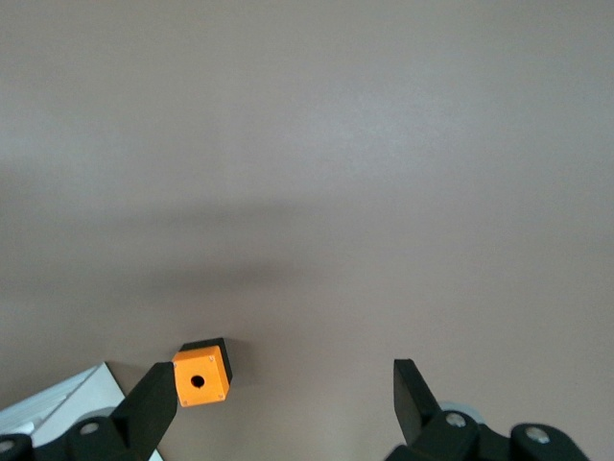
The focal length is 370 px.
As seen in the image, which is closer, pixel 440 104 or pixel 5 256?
pixel 440 104

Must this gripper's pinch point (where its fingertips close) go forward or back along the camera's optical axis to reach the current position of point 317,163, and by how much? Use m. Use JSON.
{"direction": "forward", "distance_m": 0.407}

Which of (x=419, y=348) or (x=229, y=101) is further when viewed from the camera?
(x=419, y=348)

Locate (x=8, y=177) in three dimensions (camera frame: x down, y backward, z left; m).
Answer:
(-0.086, -0.577, 0.473)

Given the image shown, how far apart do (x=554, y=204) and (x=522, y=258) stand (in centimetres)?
9.8

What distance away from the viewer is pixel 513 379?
63.3 cm

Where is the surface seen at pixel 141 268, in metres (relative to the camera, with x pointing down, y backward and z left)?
(0.059, -0.603, 0.273)

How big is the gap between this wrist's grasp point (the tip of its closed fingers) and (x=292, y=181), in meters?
0.43

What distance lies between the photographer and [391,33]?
0.54 meters

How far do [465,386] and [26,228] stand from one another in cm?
77.7

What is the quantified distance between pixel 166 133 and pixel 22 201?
0.26 m

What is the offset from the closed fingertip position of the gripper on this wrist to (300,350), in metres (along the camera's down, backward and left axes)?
(0.139, -0.463, 0.004)

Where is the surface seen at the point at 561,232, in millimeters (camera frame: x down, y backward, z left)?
(1, -587, -403)

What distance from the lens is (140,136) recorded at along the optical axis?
566 millimetres

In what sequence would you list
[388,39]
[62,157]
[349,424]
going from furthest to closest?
[349,424] > [62,157] > [388,39]

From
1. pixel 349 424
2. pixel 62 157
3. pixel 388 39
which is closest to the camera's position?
pixel 388 39

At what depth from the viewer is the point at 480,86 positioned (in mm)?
548

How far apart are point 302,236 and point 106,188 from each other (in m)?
0.32

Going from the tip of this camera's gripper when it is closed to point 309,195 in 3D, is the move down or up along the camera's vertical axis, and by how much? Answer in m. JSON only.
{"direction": "up", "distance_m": 0.117}

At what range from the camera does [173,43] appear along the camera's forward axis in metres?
0.54

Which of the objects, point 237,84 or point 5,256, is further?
point 5,256

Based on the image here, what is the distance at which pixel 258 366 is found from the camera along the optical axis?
2.075 ft

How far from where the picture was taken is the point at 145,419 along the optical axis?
0.12 m

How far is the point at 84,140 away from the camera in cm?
56.7

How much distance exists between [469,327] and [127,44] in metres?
0.69

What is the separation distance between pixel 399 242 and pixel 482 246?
0.436ft

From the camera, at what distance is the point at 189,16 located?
1.752ft
